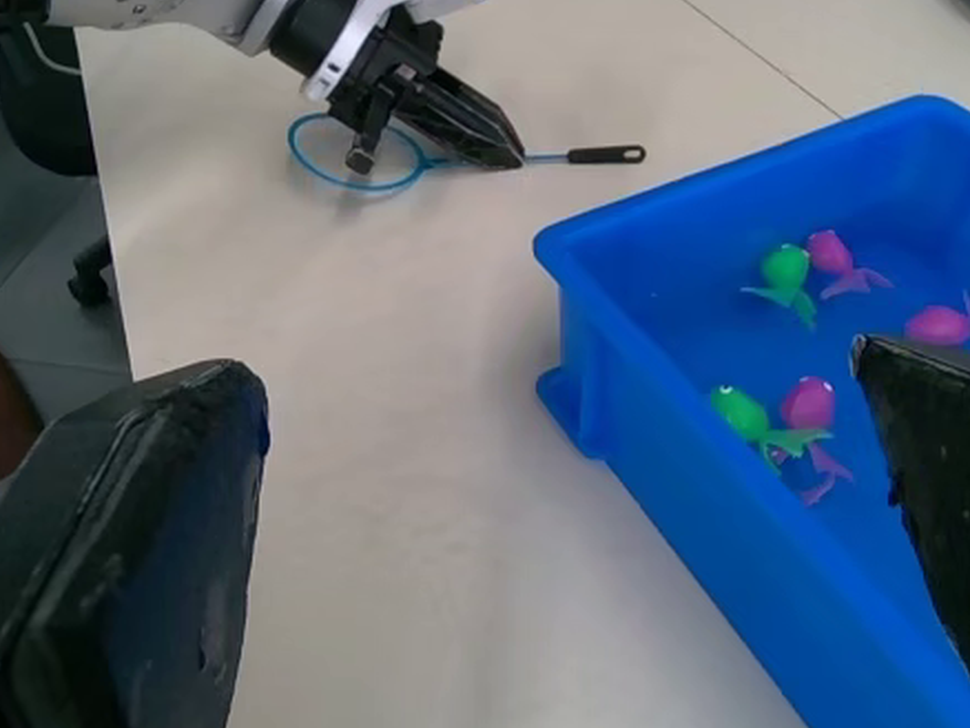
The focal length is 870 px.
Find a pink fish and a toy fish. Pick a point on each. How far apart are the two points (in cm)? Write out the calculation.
Pink fish: pixel (824, 246), depth ≈ 35.0 cm
Toy fish: pixel (787, 266), depth ≈ 34.1 cm
Gap in the image plane ≈ 2.0 cm
Depth gap = 35.0 − 34.1 = 0.9 cm
Straight-line distance = √(gap in the image plane² + depth gap²) = √(2.0² + 0.9²) = 2.2 cm
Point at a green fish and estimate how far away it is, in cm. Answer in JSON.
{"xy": [747, 410], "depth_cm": 30.4}
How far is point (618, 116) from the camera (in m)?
0.485
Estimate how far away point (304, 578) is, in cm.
29.3
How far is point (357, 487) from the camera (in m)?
0.318
